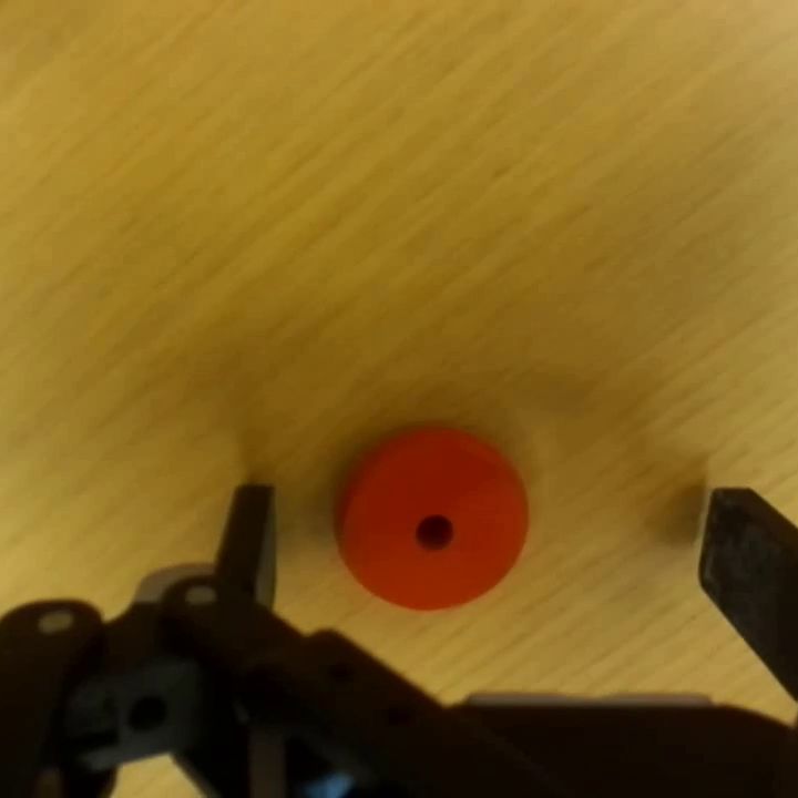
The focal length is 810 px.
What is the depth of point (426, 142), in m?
0.142
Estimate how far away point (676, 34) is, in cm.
13.8
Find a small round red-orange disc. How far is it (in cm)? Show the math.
Position in the image: (431, 513)
Edges: (338, 518), (528, 518)
Apparent size = 528 - 338 = 190 px
True size ≈ 3.6 cm
Distance from the camera = focal length * true size / apparent size = 810 * 3.6 / 190 = 15.3 cm
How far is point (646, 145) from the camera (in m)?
0.144
